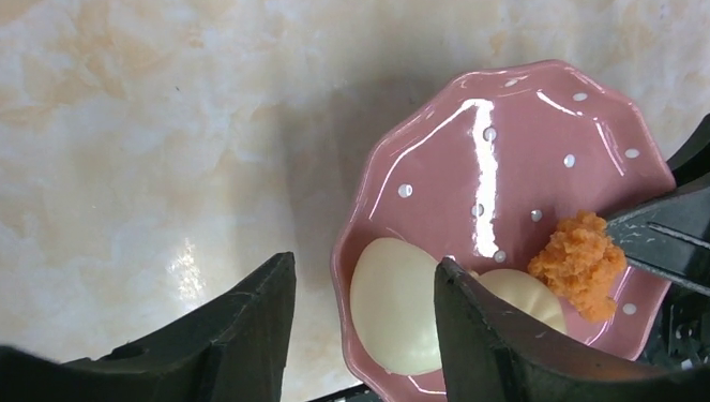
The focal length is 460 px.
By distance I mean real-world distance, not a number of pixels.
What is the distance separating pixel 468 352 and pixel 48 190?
207 mm

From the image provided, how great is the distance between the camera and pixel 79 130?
0.216m

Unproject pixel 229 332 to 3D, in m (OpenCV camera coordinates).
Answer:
(-0.023, 0.024, 0.085)

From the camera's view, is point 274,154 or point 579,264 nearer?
point 579,264

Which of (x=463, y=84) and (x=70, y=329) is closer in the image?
(x=463, y=84)

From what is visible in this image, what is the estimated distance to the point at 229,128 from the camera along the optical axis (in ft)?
0.794

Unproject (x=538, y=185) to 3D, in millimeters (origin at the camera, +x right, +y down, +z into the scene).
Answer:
(91, -7, 228)

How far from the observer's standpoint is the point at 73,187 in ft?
0.717

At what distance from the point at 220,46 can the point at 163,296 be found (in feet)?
0.433

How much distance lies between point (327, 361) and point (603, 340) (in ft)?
0.530

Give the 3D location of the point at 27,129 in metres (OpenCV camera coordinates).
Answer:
(-0.147, -0.032, 0.208)

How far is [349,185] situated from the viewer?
0.899ft

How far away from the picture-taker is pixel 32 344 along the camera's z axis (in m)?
0.223

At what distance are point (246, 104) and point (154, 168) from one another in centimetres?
5.7

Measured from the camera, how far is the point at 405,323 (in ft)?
0.616

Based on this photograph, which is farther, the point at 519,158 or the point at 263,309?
the point at 519,158

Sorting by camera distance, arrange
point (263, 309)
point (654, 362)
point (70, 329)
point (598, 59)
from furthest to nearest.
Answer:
1. point (654, 362)
2. point (598, 59)
3. point (70, 329)
4. point (263, 309)

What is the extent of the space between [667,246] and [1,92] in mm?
332

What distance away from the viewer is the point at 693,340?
421mm

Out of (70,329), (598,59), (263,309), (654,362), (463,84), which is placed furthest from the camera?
(654,362)

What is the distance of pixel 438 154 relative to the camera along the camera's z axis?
8.41 inches

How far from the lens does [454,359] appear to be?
0.113 metres

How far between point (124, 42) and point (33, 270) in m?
0.116
